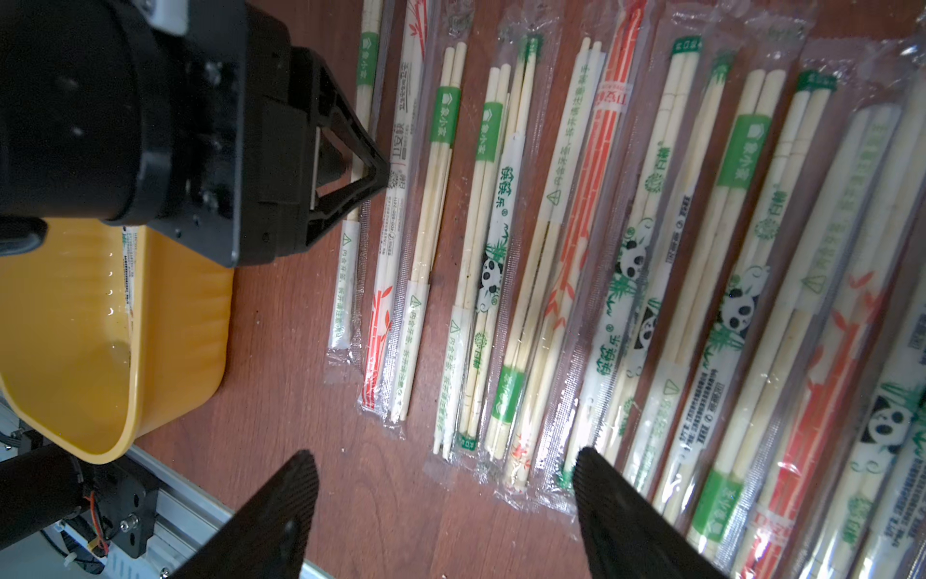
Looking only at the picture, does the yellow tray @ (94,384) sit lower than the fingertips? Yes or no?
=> no
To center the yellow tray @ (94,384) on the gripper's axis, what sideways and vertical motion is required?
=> left by 27.5 cm, then down by 8.6 cm
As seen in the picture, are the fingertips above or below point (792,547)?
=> above
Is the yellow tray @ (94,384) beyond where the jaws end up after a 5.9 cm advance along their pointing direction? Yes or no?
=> yes
